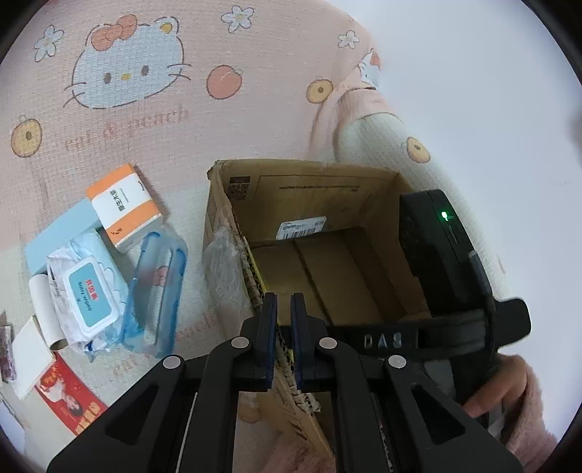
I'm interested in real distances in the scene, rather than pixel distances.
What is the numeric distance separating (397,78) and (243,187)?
0.40 metres

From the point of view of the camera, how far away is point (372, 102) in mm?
343

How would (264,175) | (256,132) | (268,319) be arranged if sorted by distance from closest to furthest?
1. (268,319)
2. (264,175)
3. (256,132)

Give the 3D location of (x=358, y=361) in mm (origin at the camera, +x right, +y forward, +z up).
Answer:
(23, 64, -39)

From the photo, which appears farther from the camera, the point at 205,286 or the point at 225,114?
the point at 225,114

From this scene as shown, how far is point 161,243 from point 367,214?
297mm

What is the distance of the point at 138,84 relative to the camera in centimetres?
20.6

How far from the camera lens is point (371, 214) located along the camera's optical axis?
0.33 meters

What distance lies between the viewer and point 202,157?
1.096 ft

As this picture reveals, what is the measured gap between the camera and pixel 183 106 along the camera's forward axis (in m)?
0.27

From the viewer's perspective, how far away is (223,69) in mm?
258

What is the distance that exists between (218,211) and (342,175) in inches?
5.84

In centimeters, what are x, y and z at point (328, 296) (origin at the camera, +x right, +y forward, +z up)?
(5.5, 29.7, -7.4)

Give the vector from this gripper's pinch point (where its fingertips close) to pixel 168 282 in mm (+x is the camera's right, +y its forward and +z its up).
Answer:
(-138, 98, -11)

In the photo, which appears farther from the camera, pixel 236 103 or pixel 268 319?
pixel 236 103

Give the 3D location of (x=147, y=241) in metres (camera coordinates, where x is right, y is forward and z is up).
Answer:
(-0.178, 0.244, 0.001)

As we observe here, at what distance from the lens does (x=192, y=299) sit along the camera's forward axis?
22.8 centimetres

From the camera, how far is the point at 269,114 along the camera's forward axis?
33.2 centimetres

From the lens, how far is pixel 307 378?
2.48 inches

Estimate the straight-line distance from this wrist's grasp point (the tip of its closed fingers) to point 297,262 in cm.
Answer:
18.2

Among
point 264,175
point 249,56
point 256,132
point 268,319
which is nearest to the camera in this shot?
point 268,319

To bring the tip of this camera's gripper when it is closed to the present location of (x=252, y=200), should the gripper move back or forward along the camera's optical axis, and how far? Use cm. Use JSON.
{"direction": "forward", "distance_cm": 8.6}

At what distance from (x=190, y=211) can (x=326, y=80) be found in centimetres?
31.5

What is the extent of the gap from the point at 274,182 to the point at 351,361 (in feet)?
0.58

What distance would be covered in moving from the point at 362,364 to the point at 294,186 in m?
0.19

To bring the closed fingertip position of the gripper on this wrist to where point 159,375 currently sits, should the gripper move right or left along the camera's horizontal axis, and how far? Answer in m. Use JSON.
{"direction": "left", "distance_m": 0.041}
